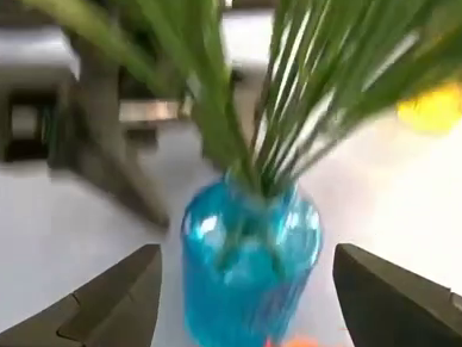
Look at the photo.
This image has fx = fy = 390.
What sign is the yellow vase located at (432, 111)'s horizontal offset from centre if leftward counts as positive, positive or negative?
Answer:
negative
Pushing the yellow vase located at (432, 111) away from the blue vase located at (253, 239): left or right, camera view?
Answer:
right
